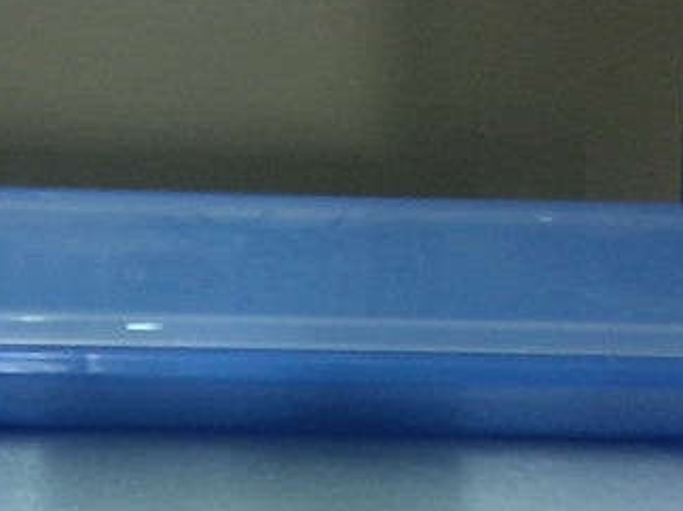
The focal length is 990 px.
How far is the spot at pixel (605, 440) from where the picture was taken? approximately 23.1 centimeters
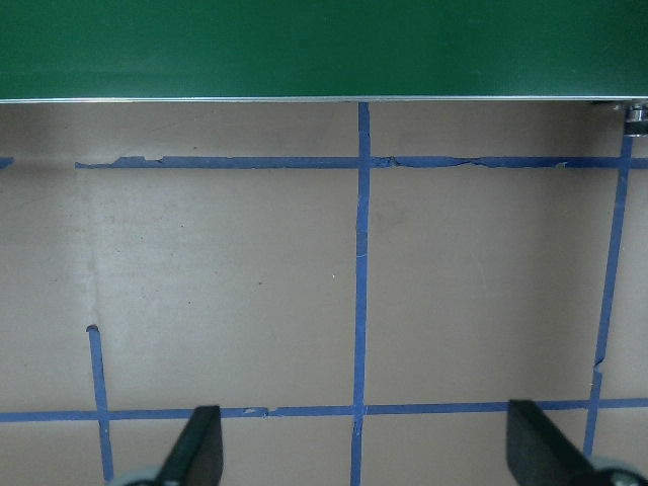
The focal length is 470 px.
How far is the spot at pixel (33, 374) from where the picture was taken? approximately 44.2 centimeters
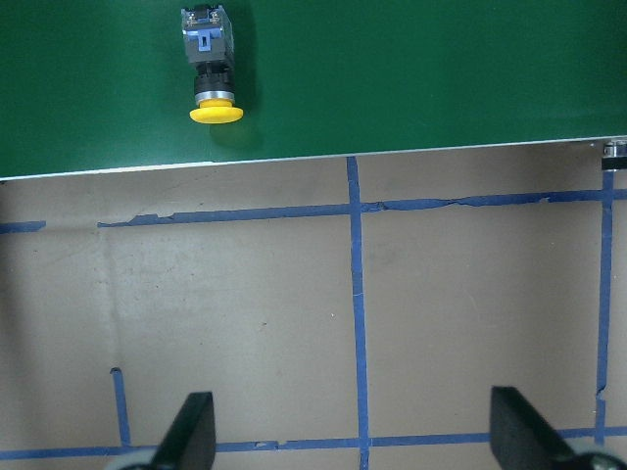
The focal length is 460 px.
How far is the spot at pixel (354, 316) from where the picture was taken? approximately 44.9 centimeters
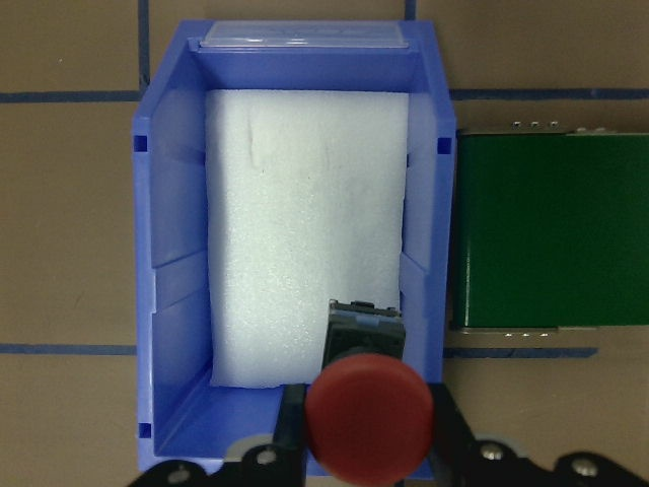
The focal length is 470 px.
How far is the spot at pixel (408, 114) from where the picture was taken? approximately 41.4 centimeters
